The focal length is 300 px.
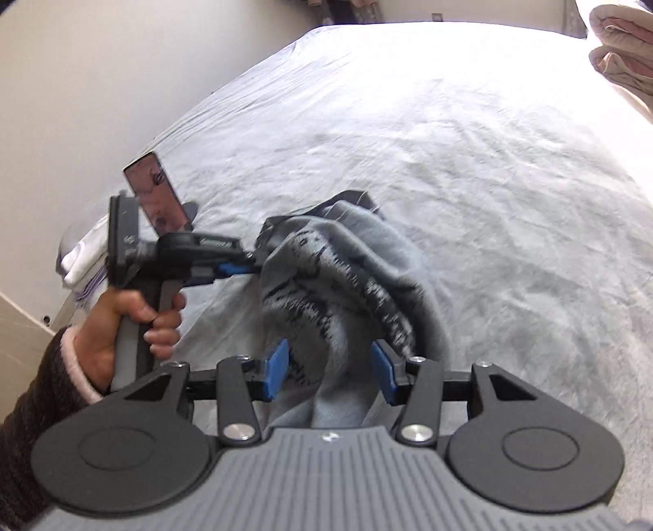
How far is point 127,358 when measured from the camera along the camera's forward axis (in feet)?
0.708

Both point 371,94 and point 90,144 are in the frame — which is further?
point 90,144

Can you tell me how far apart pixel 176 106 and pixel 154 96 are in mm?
159

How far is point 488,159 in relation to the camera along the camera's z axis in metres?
0.374

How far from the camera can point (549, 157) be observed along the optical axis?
340 millimetres

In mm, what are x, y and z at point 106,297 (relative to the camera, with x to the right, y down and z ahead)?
(-205, 24, 221)

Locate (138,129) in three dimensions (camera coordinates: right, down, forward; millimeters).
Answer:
(-1034, -768, 1262)

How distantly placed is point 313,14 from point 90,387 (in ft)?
9.305

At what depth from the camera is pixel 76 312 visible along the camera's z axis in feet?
1.579

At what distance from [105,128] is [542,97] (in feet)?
5.800

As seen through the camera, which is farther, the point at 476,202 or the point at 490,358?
the point at 476,202

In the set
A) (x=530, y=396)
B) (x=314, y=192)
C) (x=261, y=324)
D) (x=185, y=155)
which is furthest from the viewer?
(x=185, y=155)

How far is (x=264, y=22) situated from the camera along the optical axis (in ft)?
5.257

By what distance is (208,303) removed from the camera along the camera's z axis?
1.230 feet

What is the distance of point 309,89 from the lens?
73.5 cm

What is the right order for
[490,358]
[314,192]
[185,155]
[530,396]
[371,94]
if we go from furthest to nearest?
[185,155] → [371,94] → [314,192] → [490,358] → [530,396]

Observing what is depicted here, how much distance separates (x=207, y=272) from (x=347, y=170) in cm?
26.5

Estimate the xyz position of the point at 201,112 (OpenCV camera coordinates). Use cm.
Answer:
(-48.2, -59.4, 94.4)

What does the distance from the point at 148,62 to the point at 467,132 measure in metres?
1.674

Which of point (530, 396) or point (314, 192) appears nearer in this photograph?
point (530, 396)

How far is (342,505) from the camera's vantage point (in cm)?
3.8

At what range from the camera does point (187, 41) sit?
124.9 centimetres

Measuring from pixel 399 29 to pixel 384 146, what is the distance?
1.066 metres
